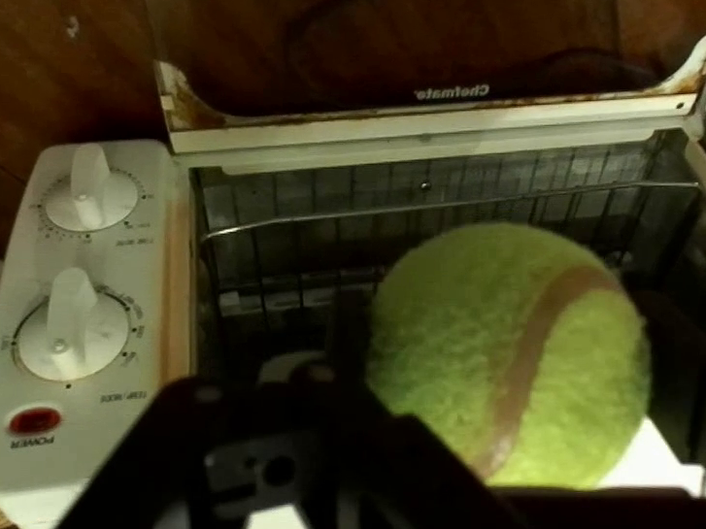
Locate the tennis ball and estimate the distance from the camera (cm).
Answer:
[512, 358], 13.4 cm

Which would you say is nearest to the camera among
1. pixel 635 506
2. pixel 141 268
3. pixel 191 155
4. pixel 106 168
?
pixel 635 506

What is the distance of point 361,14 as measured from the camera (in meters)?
0.34

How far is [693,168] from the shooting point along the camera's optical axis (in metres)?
0.37

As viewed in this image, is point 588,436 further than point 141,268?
No

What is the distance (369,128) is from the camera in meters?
0.36

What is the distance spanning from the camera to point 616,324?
141 millimetres

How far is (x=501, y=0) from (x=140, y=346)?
23.5cm

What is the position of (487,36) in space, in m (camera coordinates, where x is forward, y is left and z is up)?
(0.360, -0.069, 0.116)

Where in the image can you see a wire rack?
(318, 222)

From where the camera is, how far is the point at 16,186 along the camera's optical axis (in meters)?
0.39

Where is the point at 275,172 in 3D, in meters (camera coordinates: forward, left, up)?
(0.380, 0.041, 0.049)

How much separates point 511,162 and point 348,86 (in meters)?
0.10

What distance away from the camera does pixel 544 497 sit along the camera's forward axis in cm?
9.5

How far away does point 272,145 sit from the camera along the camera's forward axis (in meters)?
0.36

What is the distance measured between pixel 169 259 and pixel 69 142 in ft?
0.36

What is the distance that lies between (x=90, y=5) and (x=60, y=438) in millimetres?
191

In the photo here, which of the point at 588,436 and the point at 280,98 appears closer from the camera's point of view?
the point at 588,436

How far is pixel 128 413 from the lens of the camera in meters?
0.25
